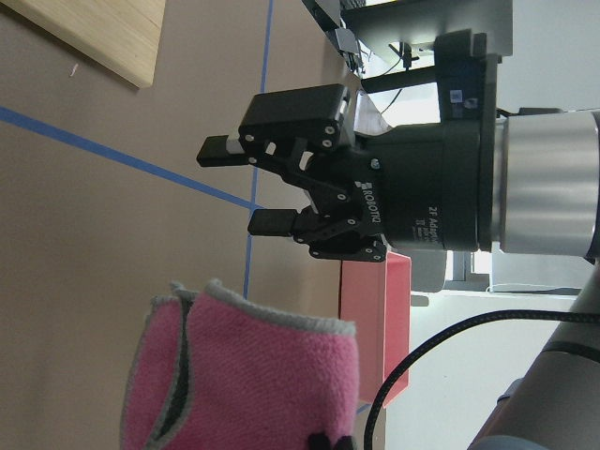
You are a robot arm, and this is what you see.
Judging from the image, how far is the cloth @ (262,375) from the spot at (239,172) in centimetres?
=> 49.1 centimeters.
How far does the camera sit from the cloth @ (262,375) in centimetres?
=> 13.3 centimeters.
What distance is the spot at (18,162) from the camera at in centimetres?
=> 33.3 centimeters.
